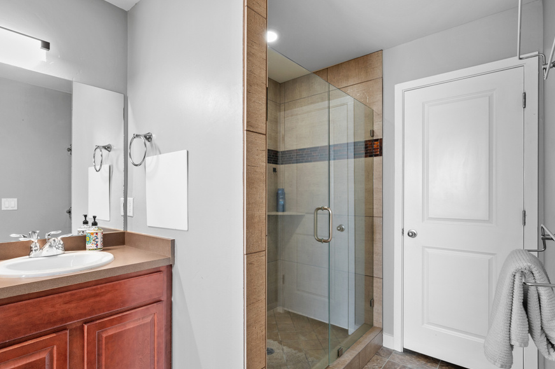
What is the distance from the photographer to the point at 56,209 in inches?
65.1

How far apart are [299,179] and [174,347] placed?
1.12 meters

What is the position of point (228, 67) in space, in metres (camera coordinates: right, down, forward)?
(-0.22, -0.52, 1.37)

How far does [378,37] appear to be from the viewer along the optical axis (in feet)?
7.80

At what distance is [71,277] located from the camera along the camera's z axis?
1.20m

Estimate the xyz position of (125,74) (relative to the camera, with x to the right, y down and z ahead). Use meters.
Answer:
(-1.02, -0.73, 2.01)

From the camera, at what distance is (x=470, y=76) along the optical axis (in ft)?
7.16

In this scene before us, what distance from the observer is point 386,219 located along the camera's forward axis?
99.8 inches

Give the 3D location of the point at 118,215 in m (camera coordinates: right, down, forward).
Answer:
(-1.04, 0.20, 1.93)

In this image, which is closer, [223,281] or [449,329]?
[223,281]

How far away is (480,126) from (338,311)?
1566mm

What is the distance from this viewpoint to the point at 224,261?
1.35 meters

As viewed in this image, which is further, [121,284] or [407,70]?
[407,70]

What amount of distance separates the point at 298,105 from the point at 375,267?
154 cm

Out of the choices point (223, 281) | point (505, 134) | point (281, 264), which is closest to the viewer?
point (223, 281)

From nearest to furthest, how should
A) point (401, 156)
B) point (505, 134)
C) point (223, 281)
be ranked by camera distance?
point (223, 281), point (505, 134), point (401, 156)

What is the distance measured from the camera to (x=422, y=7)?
2026 mm

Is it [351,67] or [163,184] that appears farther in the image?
[351,67]

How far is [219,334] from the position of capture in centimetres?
136

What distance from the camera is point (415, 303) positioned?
7.73 ft

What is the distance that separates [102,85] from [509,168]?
264 centimetres

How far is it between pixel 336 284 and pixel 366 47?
72.6 inches

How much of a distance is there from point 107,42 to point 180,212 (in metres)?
1.26
